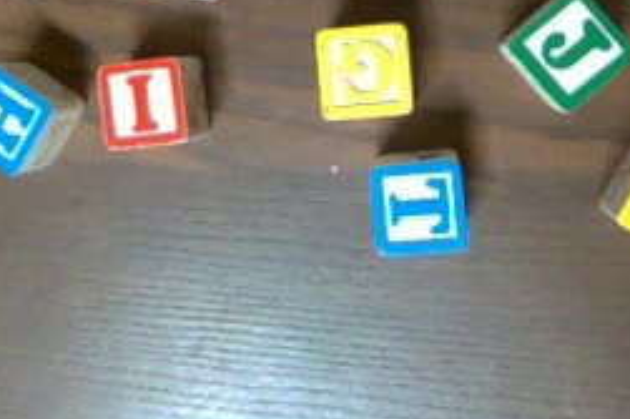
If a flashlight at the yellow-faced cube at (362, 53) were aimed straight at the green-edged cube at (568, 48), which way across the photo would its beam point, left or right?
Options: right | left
right
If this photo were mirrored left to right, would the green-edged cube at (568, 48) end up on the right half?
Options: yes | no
no
